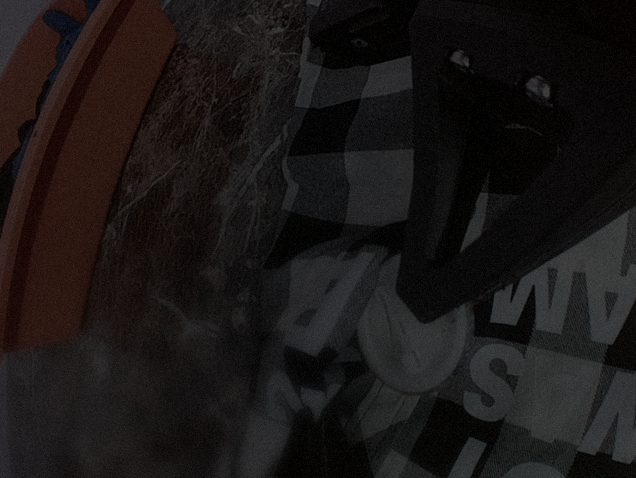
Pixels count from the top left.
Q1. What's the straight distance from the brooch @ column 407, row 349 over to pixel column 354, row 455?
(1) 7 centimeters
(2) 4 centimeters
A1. (2) 4 centimeters

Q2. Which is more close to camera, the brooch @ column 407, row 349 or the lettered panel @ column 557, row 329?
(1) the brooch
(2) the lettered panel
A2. (1) the brooch

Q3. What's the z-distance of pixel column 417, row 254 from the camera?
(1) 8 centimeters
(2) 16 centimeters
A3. (1) 8 centimeters

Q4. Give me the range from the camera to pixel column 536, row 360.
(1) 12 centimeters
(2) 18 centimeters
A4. (1) 12 centimeters

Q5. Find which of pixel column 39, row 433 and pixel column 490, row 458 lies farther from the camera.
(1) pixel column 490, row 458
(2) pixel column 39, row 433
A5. (2) pixel column 39, row 433

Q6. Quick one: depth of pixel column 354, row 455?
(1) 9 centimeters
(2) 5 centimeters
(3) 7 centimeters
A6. (3) 7 centimeters

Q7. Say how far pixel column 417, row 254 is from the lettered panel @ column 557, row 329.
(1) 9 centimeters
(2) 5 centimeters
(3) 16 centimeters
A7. (1) 9 centimeters

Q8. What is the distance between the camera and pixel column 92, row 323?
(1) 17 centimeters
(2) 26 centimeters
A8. (2) 26 centimeters

